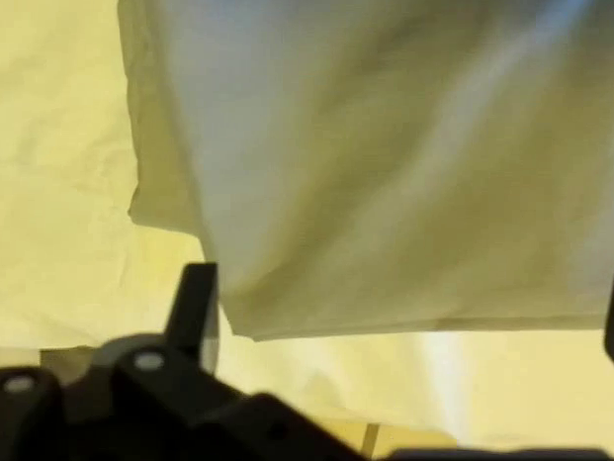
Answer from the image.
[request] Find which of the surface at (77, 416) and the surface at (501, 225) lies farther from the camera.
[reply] surface at (501, 225)
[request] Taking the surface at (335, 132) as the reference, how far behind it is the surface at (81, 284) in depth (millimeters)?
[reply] 170
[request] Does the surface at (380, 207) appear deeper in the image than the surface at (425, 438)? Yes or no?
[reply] no
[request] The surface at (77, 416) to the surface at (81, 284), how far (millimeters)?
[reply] 299
